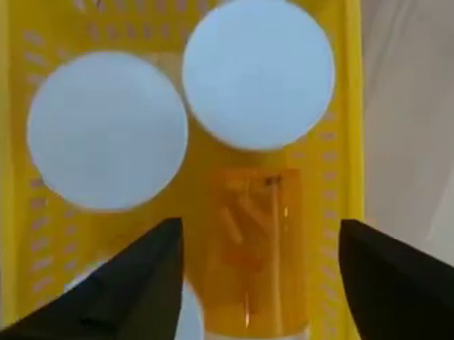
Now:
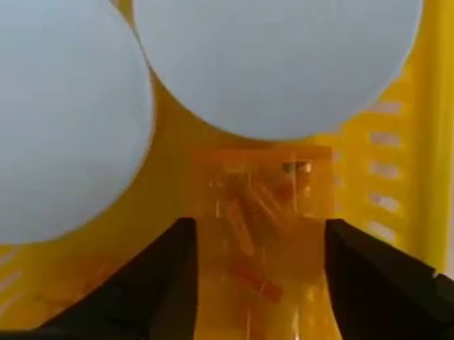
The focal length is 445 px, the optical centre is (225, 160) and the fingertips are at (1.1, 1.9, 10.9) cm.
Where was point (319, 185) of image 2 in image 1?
[291, 194]
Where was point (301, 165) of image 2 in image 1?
[279, 180]
